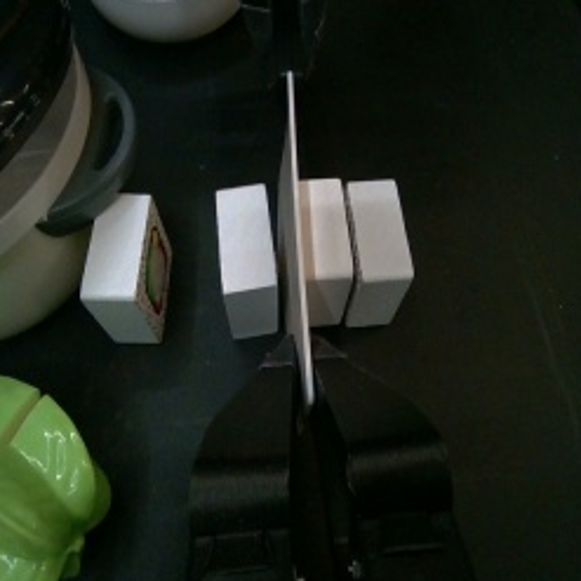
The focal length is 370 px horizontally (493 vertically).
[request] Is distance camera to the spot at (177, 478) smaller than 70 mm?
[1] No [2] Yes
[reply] [1] No
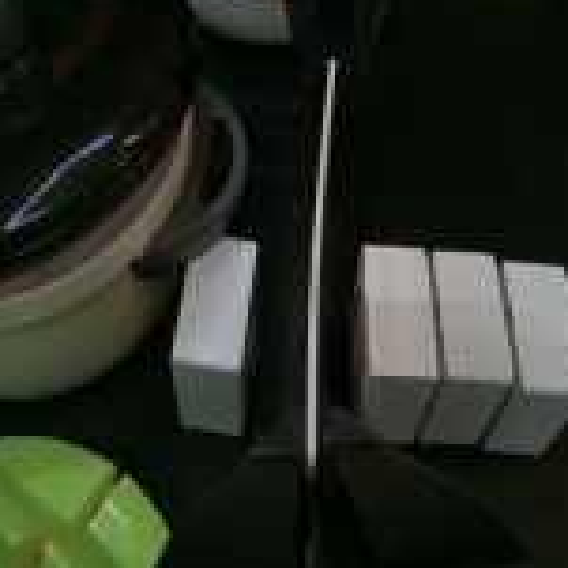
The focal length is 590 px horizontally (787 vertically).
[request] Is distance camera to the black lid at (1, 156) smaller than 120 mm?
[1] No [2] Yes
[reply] [1] No
